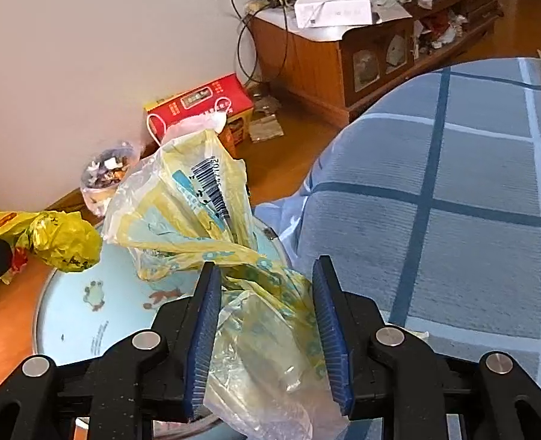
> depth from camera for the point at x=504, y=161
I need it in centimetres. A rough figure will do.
28 centimetres
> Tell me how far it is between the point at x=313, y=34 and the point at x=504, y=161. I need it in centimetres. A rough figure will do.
94 centimetres
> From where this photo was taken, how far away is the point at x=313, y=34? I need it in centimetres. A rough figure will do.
105 centimetres
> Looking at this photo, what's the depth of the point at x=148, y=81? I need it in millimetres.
1232 millimetres
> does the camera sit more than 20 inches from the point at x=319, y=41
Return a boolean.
True
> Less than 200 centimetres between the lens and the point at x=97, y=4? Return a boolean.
True
